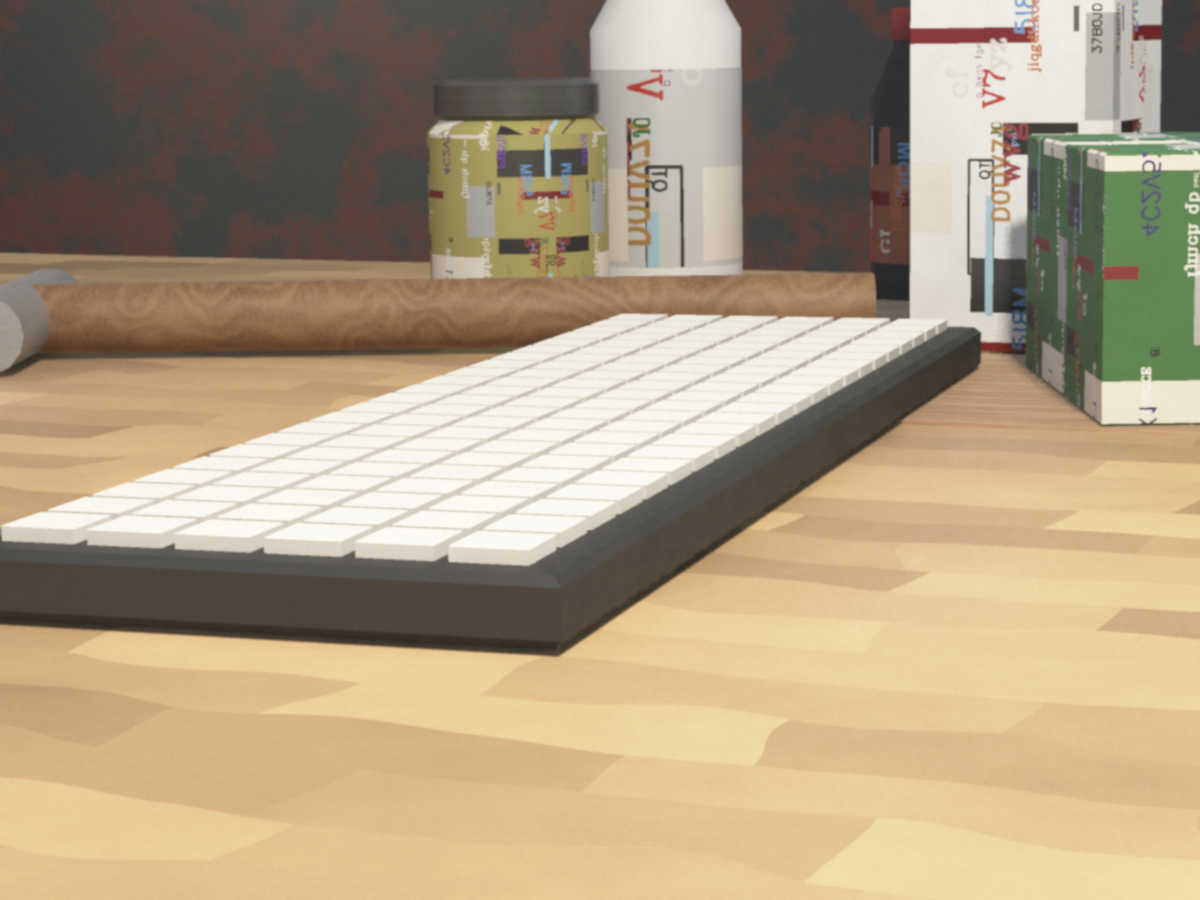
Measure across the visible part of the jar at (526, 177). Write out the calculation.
Physical span ≈ 6.8 cm
Edges: (428, 179), (607, 176)
Apparent span = √((607 - 428)² + (179 - 176)²) = 179 px
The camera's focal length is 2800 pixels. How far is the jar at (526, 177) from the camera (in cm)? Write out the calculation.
Depth = focal length · physical span / apparent span = 2800 · 6.8 / 179 = 106.4 cm
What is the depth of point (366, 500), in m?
0.580
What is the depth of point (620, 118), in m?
1.144
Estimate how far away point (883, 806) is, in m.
0.414
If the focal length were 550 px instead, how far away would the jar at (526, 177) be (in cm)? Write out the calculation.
Depth = focal length · physical span / apparent span = 550 · 6.8 / 179 = 20.9 cm
